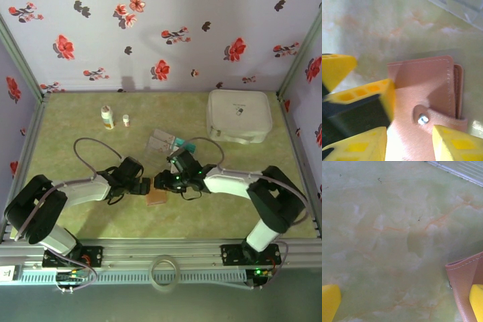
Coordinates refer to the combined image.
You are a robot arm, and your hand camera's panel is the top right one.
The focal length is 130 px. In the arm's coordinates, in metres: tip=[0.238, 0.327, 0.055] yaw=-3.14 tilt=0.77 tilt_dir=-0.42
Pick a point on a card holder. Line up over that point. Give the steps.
Card holder: at (426, 84)
Going straight down, the gripper lands at: (433, 116)
Error right in the picture ~ -0.007 m
Error up in the picture ~ 0.029 m
Picture right, in the arm's axes = (cos(yaw), sin(yaw)) = (cos(-3.14), sin(-3.14)) = (-1.000, -0.002)
Picture up, in the arm's axes = (-sin(yaw), cos(yaw)) = (0.002, -1.000)
Move = error right * picture right + error up * picture up = -0.007 * (-1.000, -0.002) + 0.029 * (0.002, -1.000) = (0.007, -0.029) m
New position = tip + move = (0.238, 0.327) + (0.007, -0.029) = (0.245, 0.298) m
Distance to move = sqrt(0.007**2 + (-0.029)**2) = 0.030 m
Lined up before moving (within 0.02 m)? 0.030 >= 0.02, so no
